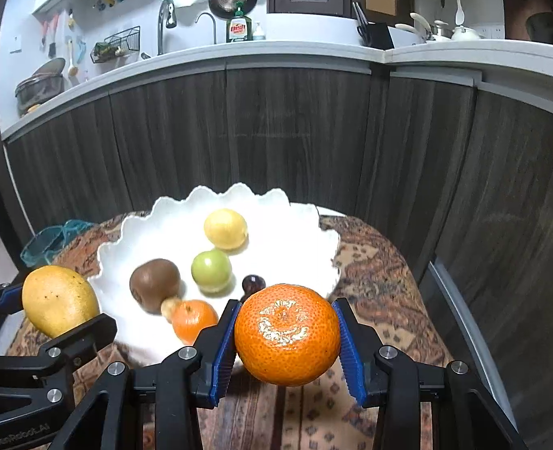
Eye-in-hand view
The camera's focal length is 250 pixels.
1. Distance of the point at (475, 237) from the lens? Report lengths in cm.
That's 28.5 centimetres.
2. hey which is further back, the point at (393, 284) or the point at (257, 190)
Probably the point at (257, 190).
3. How long would a straight line from the point at (110, 127) to the point at (421, 325) be? Report lengths in cm.
Around 93.5 centimetres, point to point.
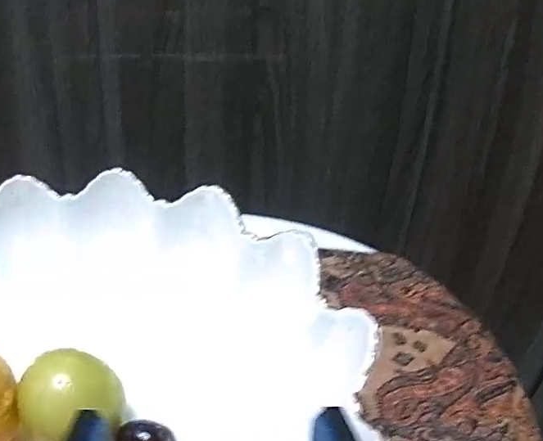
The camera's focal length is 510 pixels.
4. Distance of the point at (536, 235) from the lens? Report lengths in cm.
That's 41.5 centimetres.
5. hey which is further back, the point at (286, 372) or the point at (160, 303)
Probably the point at (160, 303).
6. How long would a straight line from the point at (172, 422) to the point at (534, 163) be? Report lengths in cm.
Around 38.4 centimetres, point to point.
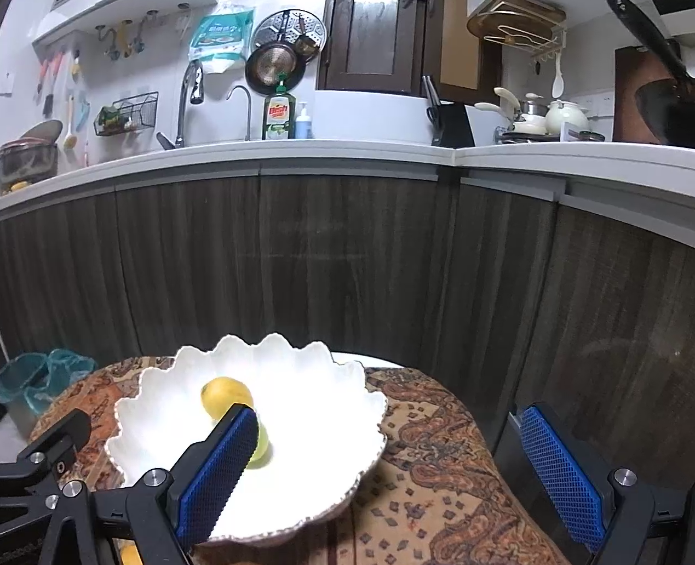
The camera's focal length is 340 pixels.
7. Distance of the point at (556, 117) from the lens? Report lengths in cm.
That's 83.3 centimetres.
8. hey which is further back, the point at (429, 260) or the point at (496, 380)
Probably the point at (429, 260).
9. How long would a straight line from the point at (556, 117) to the point at (579, 194) be? Report lengths in cm.
Around 76.5 centimetres, point to point.
